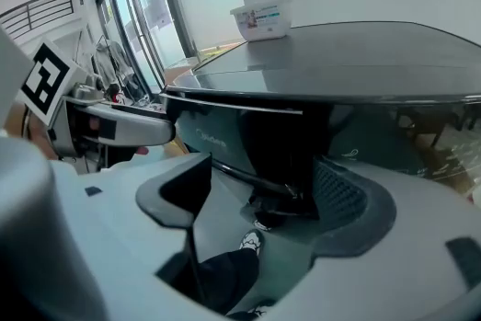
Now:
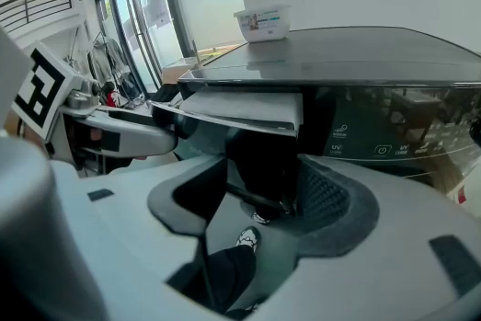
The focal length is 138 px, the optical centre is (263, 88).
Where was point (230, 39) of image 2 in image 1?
[232, 37]
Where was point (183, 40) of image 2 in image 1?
[184, 40]
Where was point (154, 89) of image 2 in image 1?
[158, 90]
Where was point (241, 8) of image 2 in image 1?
[240, 5]
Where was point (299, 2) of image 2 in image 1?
out of view
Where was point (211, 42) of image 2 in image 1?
[213, 41]
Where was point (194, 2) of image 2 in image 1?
[194, 1]
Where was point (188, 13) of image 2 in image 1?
[188, 12]
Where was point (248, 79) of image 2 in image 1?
moved
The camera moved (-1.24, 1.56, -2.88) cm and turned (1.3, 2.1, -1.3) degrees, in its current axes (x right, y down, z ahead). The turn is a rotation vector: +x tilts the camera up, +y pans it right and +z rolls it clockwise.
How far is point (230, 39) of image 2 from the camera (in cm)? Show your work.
Same point in image 1: (232, 37)
Lens distortion: small
Without the rotation = (232, 37) rotated by (-1.3, -2.1, 1.3) degrees = (228, 39)
Disparity in x = 228 − 230 = -2 px, too small to triangulate
Depth ≈ 126.5 cm
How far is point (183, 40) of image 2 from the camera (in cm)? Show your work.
Same point in image 1: (184, 40)
Lens distortion: too large to triangulate
Depth ≈ 138.8 cm
